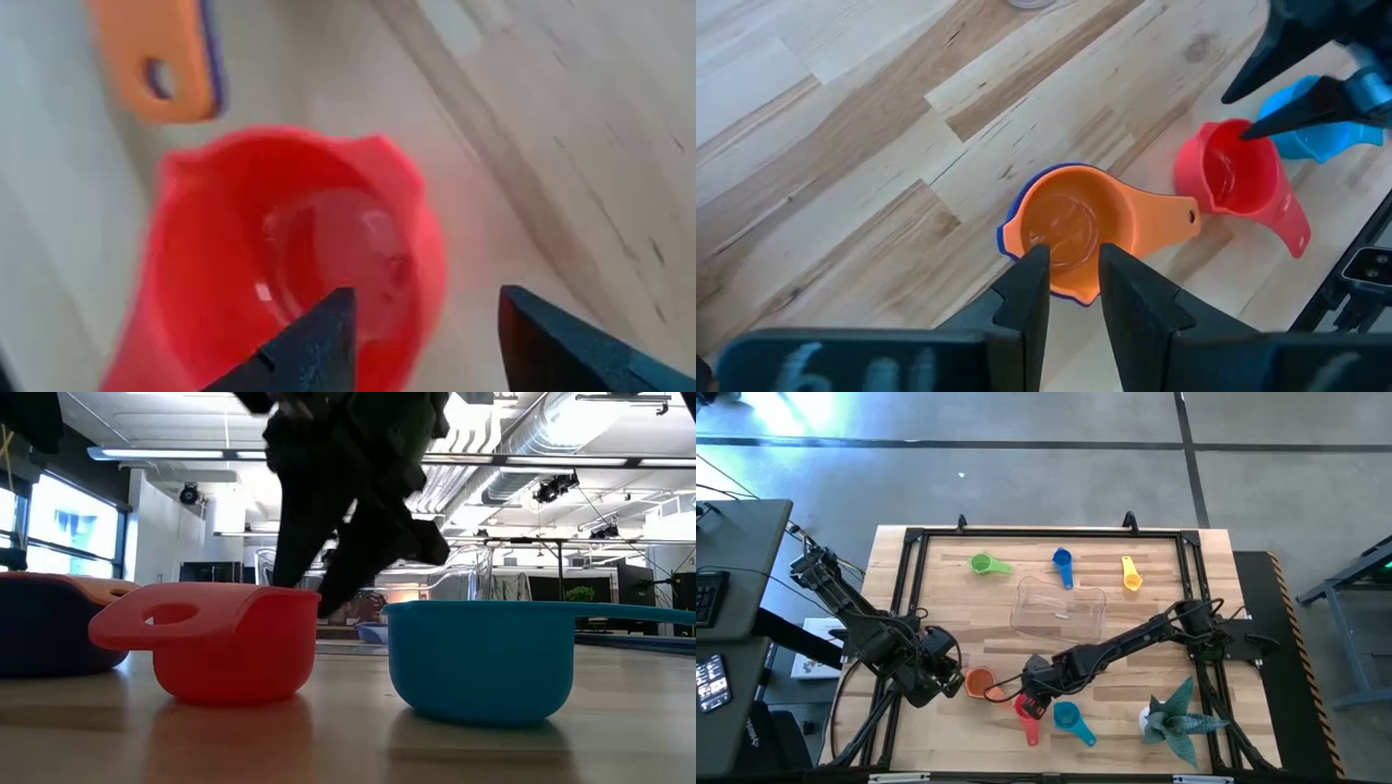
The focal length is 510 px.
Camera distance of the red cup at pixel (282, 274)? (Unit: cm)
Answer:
The red cup at pixel (282, 274) sits about 16.0 centimeters away.
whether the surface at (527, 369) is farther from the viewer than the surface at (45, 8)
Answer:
no
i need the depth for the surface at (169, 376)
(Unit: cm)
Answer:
I'd estimate 13.5 centimeters.
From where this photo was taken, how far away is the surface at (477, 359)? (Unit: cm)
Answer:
14.7 centimeters or so.
